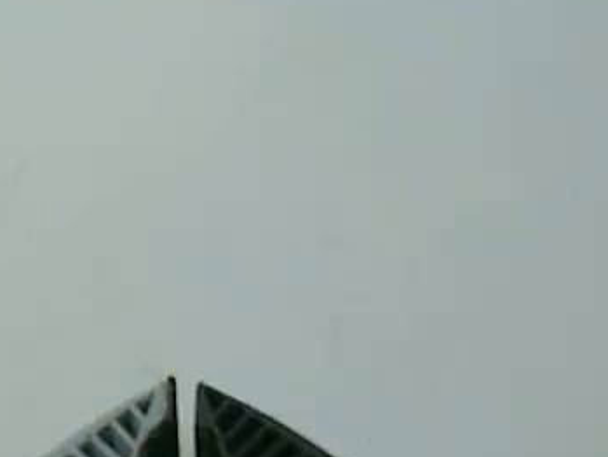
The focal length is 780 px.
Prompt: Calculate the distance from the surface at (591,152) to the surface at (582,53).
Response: About 0.05 meters.

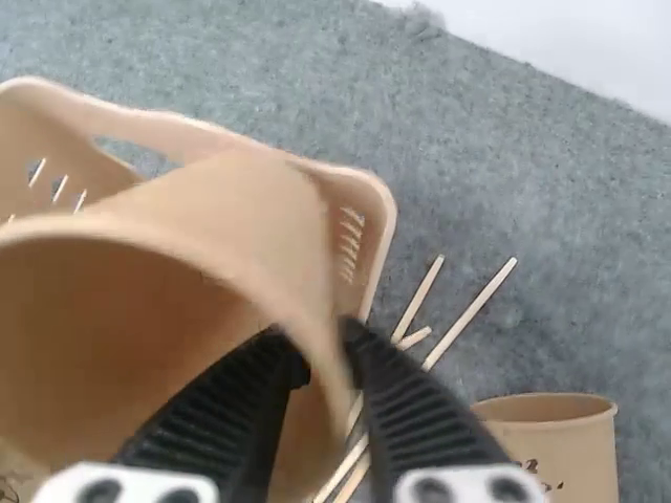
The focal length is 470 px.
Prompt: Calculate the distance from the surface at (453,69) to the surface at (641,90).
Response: About 0.15 meters.

